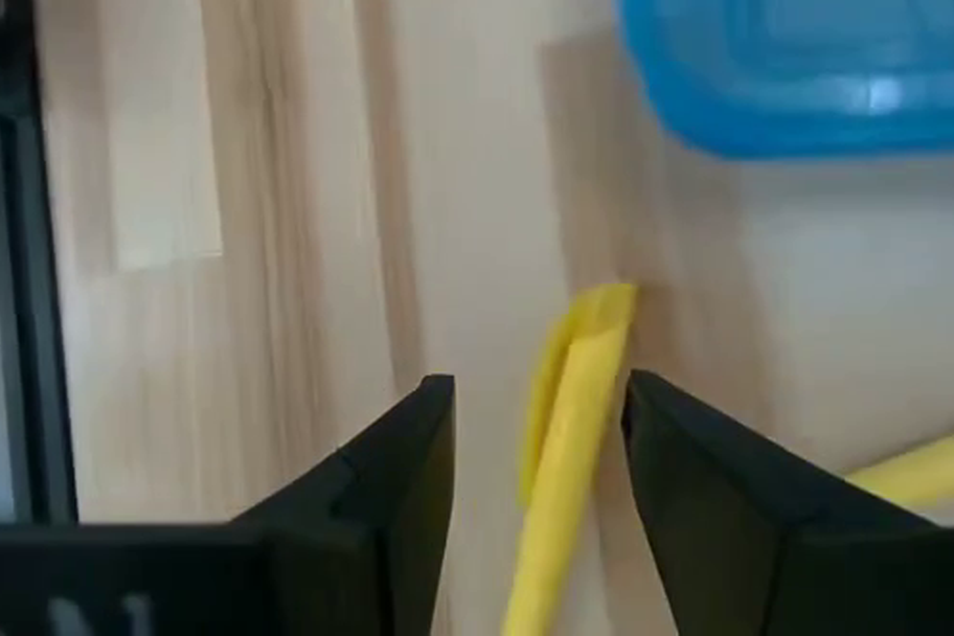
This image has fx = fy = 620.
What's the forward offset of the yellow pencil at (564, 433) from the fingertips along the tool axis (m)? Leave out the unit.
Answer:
0.010
